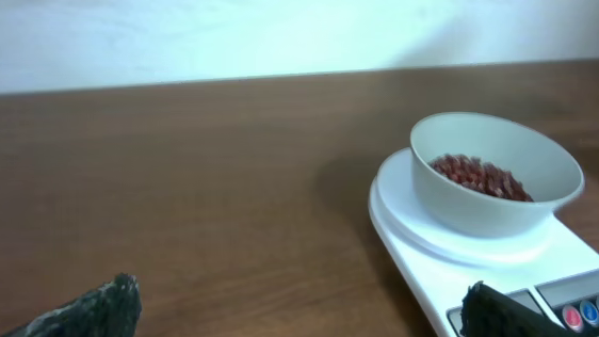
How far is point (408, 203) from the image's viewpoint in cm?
28.3

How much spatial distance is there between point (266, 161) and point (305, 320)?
0.632ft

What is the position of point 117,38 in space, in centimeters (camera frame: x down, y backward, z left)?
(-18.8, -51.3, 26.4)

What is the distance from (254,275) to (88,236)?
14.9cm

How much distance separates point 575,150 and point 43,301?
562 millimetres

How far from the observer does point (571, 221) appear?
315 mm

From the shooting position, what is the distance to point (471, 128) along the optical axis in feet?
1.004

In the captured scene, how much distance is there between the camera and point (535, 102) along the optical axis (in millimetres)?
529

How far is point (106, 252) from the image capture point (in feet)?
0.923

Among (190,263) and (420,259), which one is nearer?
(420,259)

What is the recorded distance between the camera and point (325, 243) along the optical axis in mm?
291

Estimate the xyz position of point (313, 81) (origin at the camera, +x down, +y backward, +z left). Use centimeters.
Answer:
(-14.3, -57.8, -2.4)

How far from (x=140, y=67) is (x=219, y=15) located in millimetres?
146

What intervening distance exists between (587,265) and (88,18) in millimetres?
628

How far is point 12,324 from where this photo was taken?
232 mm

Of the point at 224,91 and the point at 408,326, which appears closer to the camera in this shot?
the point at 408,326

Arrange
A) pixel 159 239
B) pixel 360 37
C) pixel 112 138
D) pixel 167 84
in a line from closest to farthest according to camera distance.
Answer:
pixel 159 239 < pixel 112 138 < pixel 167 84 < pixel 360 37

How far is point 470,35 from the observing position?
64.2 centimetres

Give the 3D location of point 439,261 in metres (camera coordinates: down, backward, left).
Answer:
(0.068, -0.246, -0.102)

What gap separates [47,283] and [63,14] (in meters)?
0.393

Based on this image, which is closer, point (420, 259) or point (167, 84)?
point (420, 259)

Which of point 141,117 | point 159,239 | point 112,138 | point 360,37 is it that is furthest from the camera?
point 360,37

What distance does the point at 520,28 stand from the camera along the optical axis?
657 mm
